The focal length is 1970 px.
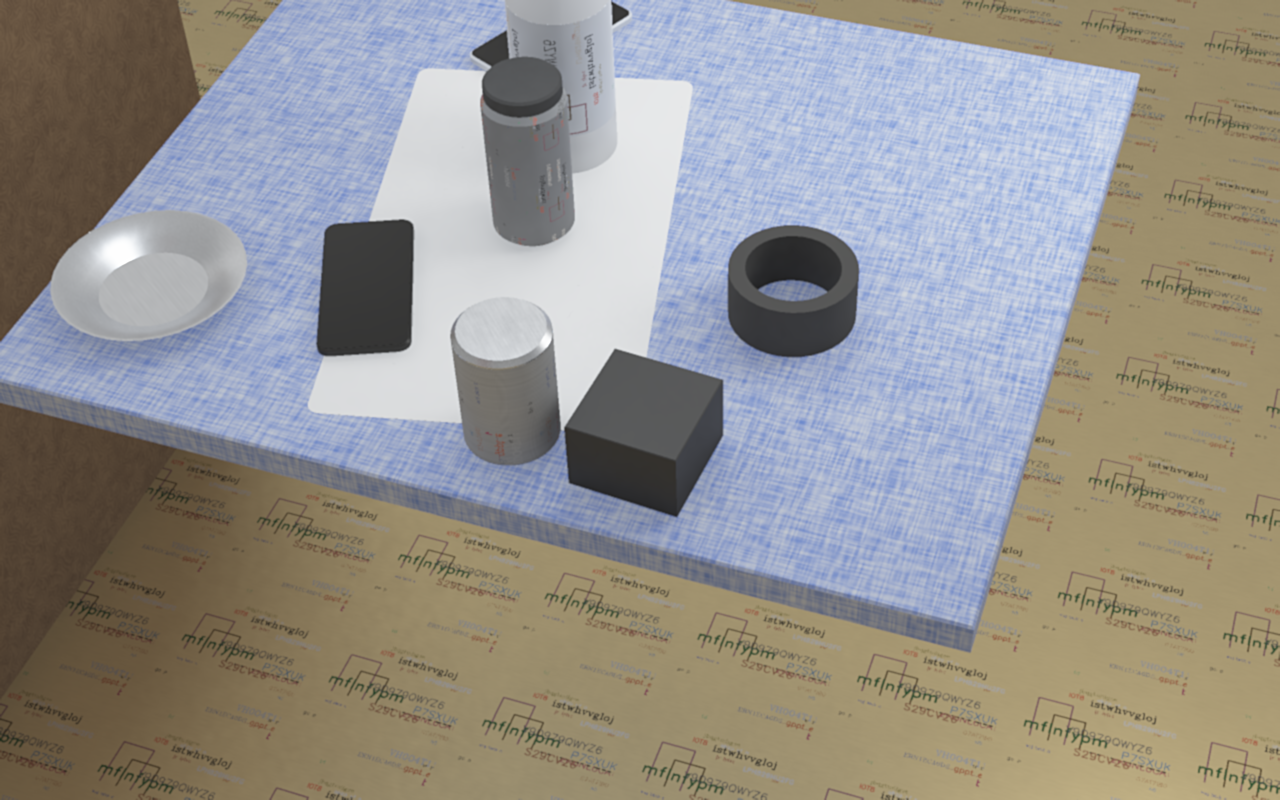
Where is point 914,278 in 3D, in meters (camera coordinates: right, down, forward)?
(0.223, -0.099, 1.604)

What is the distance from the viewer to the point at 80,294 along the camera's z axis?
160.5 cm

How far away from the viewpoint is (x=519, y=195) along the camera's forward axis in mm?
1599

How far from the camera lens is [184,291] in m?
1.61

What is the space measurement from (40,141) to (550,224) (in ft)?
2.08

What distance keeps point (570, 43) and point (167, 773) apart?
920 mm

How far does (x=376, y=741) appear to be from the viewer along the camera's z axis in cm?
207.4

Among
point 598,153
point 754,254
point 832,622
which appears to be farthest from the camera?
point 832,622

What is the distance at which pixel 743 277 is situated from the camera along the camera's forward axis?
1.54 m

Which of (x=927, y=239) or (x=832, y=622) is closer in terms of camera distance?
(x=927, y=239)

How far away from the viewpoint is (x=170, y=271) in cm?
163.1

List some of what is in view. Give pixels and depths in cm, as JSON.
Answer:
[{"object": "plate", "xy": [148, 275], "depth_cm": 162.9}, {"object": "can", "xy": [506, 380], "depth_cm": 140.4}]

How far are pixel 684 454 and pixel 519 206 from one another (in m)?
0.31

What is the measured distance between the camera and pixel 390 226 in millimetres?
1656

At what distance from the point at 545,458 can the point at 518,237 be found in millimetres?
238

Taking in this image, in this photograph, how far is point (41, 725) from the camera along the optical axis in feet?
6.89

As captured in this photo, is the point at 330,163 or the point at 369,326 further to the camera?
the point at 330,163

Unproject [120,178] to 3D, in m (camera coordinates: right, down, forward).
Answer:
(-0.559, -0.238, 2.122)
